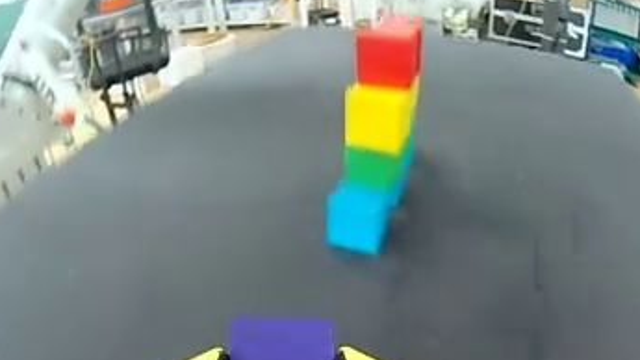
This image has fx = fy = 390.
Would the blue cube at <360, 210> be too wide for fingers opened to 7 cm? No
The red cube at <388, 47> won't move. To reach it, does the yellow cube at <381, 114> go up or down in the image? Up
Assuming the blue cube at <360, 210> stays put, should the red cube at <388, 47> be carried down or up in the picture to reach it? Down
